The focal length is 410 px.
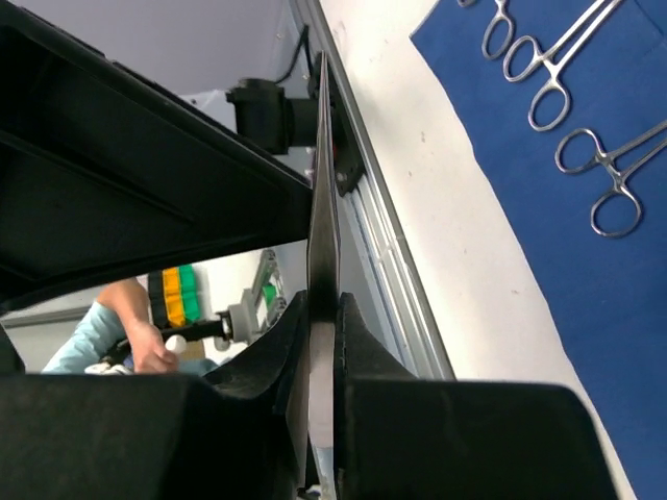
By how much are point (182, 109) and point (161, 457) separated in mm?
84

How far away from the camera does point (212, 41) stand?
2.362 ft

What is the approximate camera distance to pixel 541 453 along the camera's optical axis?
0.030 metres

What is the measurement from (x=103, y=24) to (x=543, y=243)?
0.725m

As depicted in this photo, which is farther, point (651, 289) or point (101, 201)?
point (651, 289)

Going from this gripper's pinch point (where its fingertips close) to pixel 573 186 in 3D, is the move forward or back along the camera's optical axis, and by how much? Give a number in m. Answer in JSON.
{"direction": "forward", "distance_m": 0.091}

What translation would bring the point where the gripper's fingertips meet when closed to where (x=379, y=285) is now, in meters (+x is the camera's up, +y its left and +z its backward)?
(-0.026, -0.051, -0.338)

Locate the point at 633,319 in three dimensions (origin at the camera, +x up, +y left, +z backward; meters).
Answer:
(-0.038, -0.156, -0.216)

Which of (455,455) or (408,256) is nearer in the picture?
(455,455)

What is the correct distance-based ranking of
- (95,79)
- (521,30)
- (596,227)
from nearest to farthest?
(95,79)
(596,227)
(521,30)

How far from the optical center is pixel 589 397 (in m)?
0.246

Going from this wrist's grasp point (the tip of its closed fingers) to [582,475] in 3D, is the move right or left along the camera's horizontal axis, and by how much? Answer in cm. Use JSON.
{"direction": "right", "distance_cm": 2.2}

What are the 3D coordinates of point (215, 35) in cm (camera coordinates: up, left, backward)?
(37.3, 22.2, -71.3)

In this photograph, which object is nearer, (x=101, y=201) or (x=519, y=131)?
(x=101, y=201)

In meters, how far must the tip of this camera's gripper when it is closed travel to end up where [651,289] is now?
0.173

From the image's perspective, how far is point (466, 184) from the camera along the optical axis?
1.078 ft

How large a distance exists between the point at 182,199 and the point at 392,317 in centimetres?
38.6

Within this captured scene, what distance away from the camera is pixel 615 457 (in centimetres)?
23.5

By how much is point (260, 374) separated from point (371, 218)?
0.419 metres

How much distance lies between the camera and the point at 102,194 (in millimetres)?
96

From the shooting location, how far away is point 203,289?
7.548ft

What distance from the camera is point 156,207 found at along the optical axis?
10.0 cm

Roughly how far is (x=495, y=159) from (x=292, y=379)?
26.6 centimetres

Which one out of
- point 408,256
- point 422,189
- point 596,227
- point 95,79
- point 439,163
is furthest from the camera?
point 408,256

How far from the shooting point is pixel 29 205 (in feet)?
0.308

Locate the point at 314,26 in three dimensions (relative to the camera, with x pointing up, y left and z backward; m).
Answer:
(0.311, 0.038, -0.570)

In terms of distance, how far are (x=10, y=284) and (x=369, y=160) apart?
404 mm
